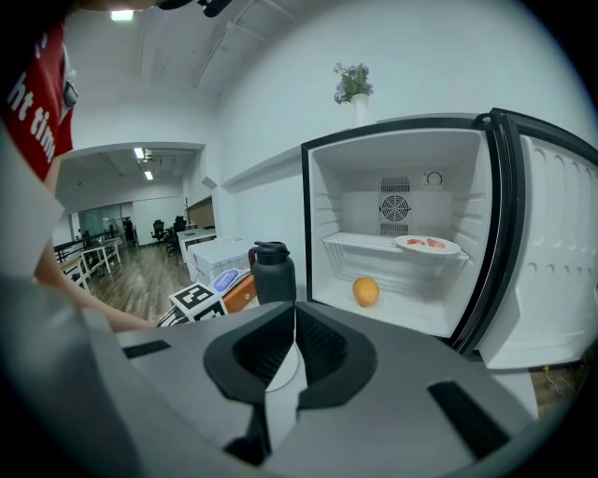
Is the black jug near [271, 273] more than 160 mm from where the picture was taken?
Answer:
yep
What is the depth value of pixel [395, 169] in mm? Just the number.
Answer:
370
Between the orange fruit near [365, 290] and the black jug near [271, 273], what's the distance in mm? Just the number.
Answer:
260
